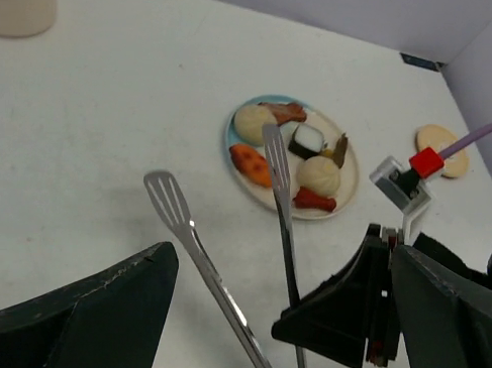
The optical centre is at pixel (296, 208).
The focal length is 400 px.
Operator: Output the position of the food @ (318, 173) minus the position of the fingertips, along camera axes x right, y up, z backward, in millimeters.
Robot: (35, 62, -374)
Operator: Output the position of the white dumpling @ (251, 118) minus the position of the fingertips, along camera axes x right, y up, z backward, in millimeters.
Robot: (-54, 135, -372)
